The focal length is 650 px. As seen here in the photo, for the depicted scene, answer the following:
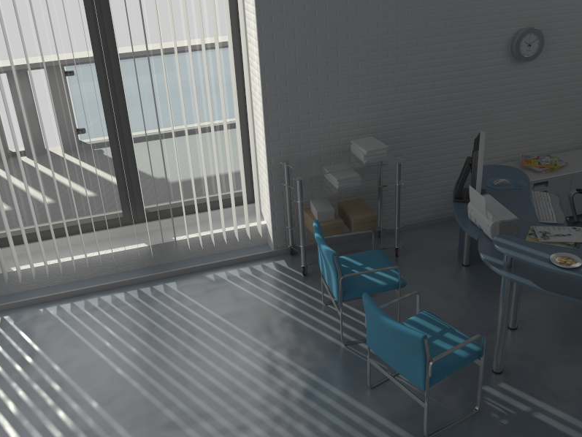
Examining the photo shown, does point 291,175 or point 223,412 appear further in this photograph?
point 291,175

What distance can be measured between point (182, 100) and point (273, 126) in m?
0.72

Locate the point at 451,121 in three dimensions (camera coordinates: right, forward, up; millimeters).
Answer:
(1356, 5438, 817)

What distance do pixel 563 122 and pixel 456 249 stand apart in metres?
1.61

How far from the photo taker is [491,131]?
18.4 ft

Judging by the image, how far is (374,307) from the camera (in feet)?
11.5

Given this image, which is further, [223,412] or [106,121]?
[106,121]

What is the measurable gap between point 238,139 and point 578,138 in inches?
125

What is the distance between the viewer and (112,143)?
5188 millimetres

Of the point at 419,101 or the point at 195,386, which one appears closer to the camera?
the point at 195,386

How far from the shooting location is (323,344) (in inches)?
171

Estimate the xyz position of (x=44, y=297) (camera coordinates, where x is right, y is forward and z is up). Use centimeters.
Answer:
(-189, 498, -60)

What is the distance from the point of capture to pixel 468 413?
3703 millimetres

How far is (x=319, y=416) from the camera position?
12.3ft

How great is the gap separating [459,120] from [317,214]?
1.54m

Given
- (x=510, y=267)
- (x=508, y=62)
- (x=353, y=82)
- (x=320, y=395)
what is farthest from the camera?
(x=508, y=62)

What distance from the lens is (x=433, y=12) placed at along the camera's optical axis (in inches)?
196

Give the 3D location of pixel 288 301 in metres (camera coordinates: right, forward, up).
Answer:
(-0.02, 4.82, -0.61)

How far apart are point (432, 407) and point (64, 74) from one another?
11.7 ft

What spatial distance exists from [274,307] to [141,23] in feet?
7.82

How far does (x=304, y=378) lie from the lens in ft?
13.3

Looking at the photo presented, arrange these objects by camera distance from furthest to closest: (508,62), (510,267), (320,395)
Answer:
(508,62), (320,395), (510,267)

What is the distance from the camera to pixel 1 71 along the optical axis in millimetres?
4794
